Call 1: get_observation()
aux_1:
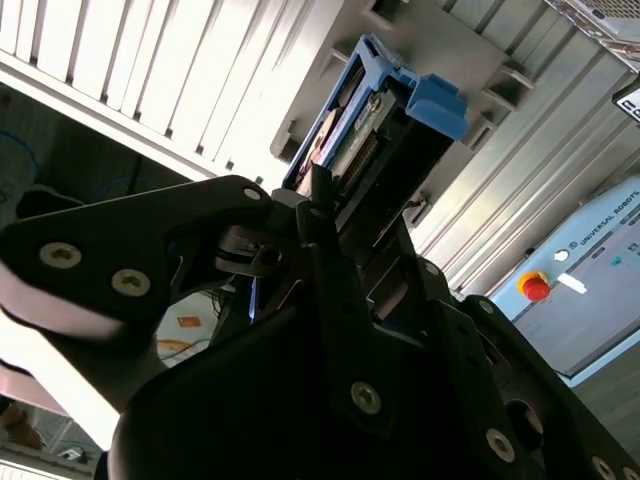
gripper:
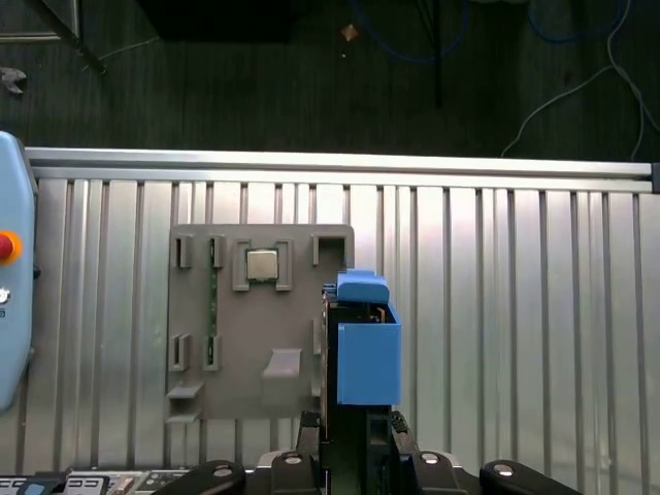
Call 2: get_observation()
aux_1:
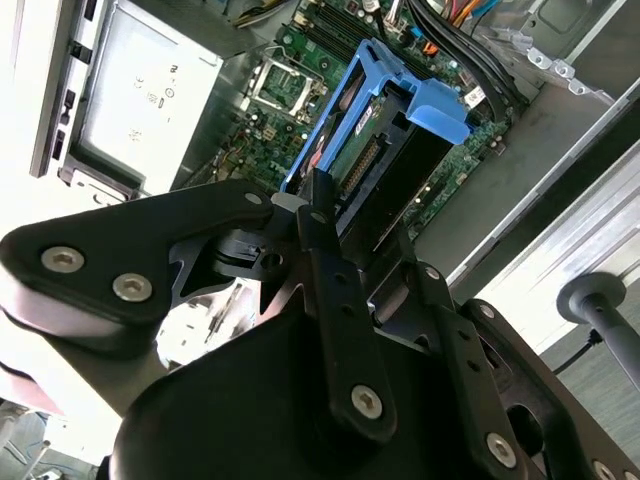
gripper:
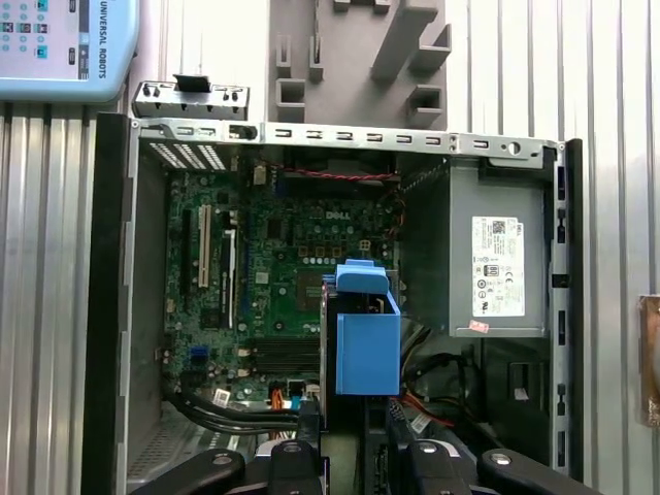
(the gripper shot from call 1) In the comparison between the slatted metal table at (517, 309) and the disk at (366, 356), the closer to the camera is the disk.
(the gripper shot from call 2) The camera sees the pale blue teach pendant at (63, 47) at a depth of 41.7 cm.
